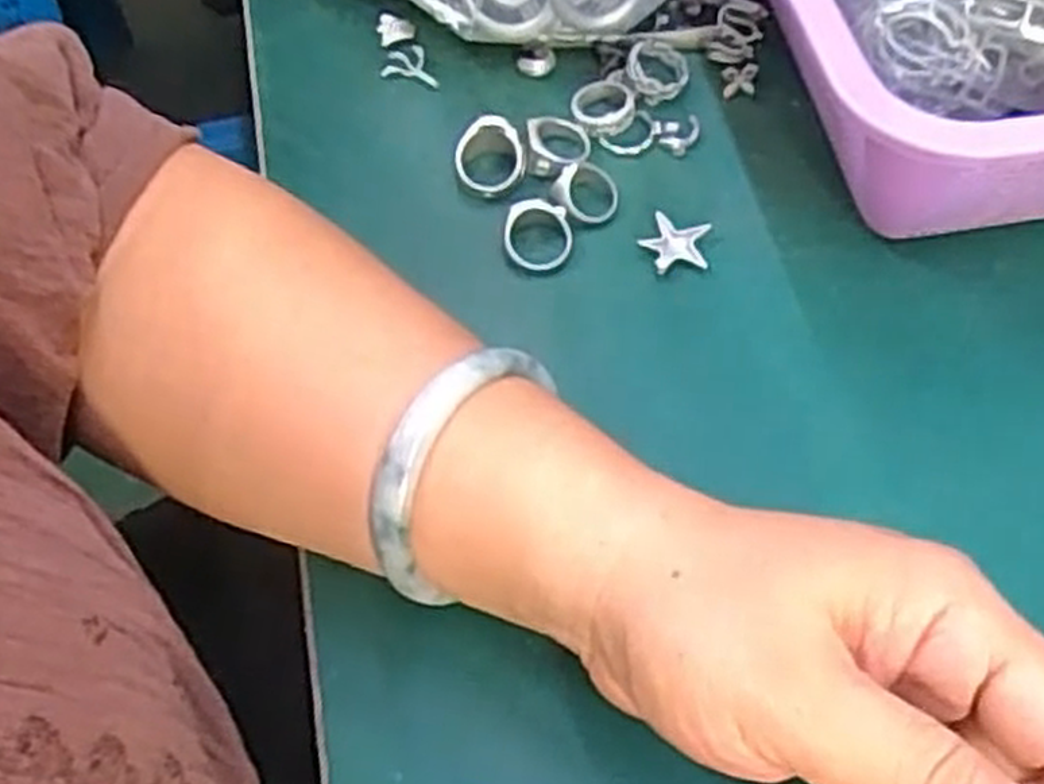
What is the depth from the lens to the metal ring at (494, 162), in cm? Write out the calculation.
Edges: (490, 114), (490, 200)
Actual size across the line of sight: about 3.0 cm
Size in the image = 200 - 114 = 86 px
Focal length: about 1070 px
Distance from the camera = focal length * actual size / size in the image = 1070 * 3.0 / 86 = 37.3 cm
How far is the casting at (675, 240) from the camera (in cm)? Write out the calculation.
Edges: (638, 243), (703, 243)
Actual size across the line of sight: about 2.2 cm
Size in the image = 703 - 638 = 65 px
Distance from the camera = focal length * actual size / size in the image = 1070 * 2.2 / 65 = 36.2 cm
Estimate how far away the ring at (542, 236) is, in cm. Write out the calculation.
Edges: (537, 197), (537, 276)
Actual size across the line of sight: about 2.7 cm
Size in the image = 276 - 197 = 79 px
Distance from the camera = focal length * actual size / size in the image = 1070 * 2.7 / 79 = 36.6 cm
